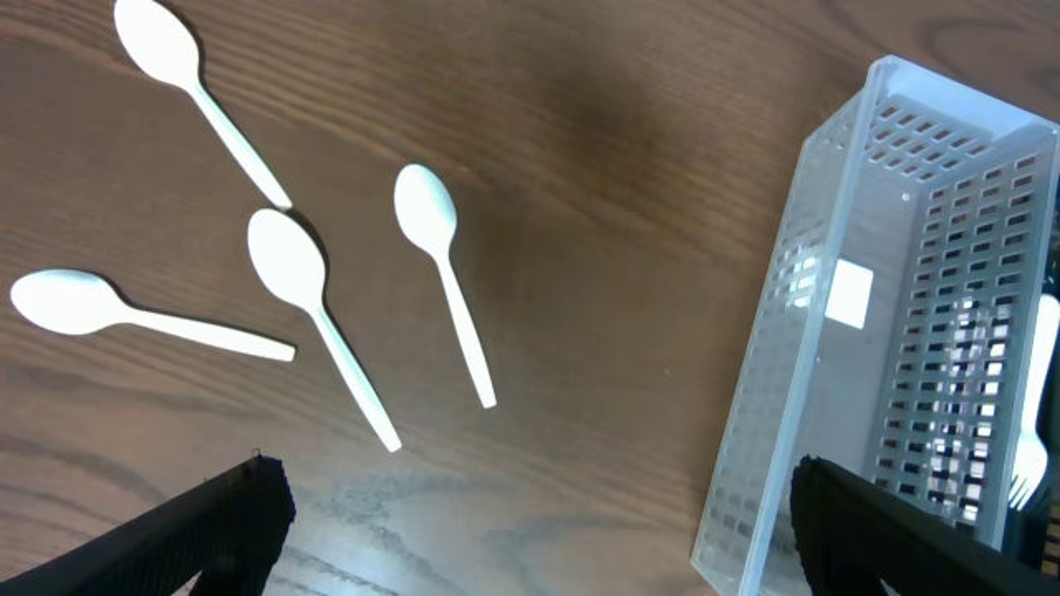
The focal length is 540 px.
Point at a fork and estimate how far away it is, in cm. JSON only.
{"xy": [1032, 456], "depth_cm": 36.9}
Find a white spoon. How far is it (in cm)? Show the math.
Position in the image: (285, 254)
Endpoints: (262, 211), (368, 421)
Apparent size = sqrt((368 - 262)^2 + (421 - 211)^2) = 235 px
Real size: about 14.8 cm
Depth = focal length * real size / apparent size = 540 * 14.8 / 235 = 34.0 cm
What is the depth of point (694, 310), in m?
0.372
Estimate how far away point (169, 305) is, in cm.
32.8
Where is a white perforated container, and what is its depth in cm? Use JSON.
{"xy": [881, 383], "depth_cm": 38.0}
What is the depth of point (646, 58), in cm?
39.9
